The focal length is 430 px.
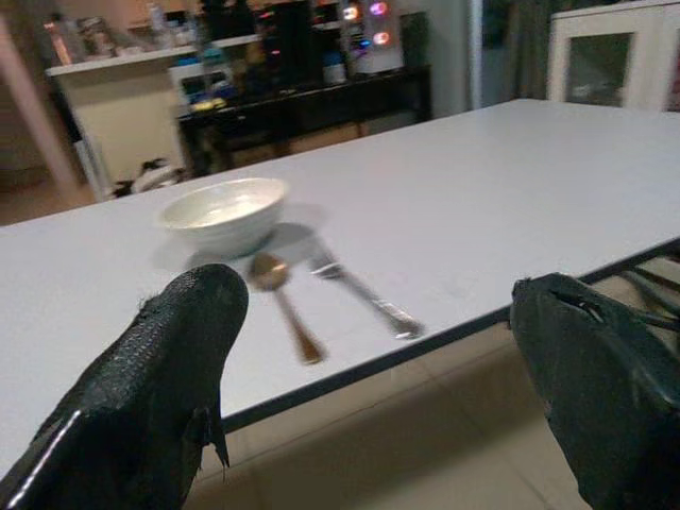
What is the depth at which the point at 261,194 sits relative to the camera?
523 mm

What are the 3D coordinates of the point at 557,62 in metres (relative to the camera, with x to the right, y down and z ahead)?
(0.661, -0.599, 1.335)

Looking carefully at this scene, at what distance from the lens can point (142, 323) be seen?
0.073 metres

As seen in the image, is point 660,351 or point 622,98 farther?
point 622,98

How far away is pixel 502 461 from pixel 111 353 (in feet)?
3.254

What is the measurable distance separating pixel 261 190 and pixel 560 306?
0.471m

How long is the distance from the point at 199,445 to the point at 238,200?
0.477m

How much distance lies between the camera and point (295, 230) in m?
0.539

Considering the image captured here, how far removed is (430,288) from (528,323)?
299 millimetres

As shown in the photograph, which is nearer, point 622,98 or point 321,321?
point 321,321

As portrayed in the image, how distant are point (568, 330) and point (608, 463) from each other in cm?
2.2

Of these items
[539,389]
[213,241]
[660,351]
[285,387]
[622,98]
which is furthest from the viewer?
[622,98]

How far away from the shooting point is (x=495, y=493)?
0.840 metres

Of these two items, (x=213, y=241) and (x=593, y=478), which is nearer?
(x=593, y=478)

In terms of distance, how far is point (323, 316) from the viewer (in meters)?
0.376

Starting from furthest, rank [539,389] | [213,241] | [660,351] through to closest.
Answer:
[213,241], [539,389], [660,351]

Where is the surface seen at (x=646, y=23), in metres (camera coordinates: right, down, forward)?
(0.763, -0.585, 1.091)

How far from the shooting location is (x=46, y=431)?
56 millimetres

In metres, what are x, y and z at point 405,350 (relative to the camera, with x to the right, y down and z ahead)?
(0.047, 0.071, 0.328)

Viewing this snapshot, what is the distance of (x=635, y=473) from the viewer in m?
0.064

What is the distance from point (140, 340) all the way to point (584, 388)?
7.3 centimetres

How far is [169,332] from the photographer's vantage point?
70 mm

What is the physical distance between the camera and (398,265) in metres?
0.432
